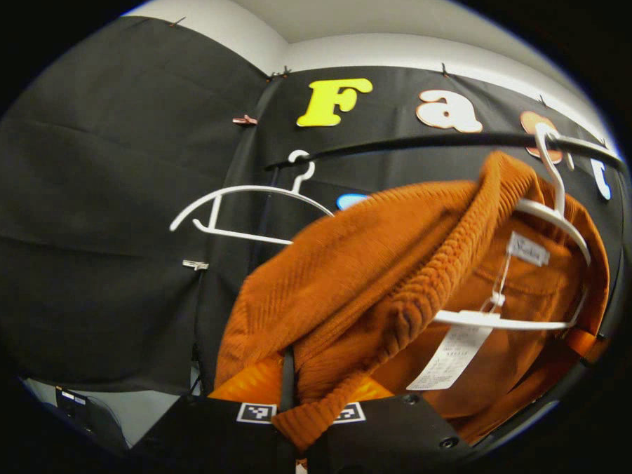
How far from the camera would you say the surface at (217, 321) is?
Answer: Around 86 centimetres.
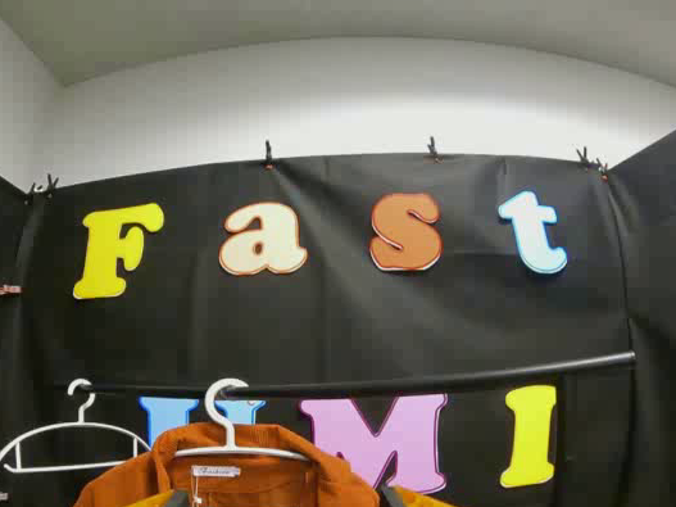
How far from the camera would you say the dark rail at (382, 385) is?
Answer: Around 36 centimetres.
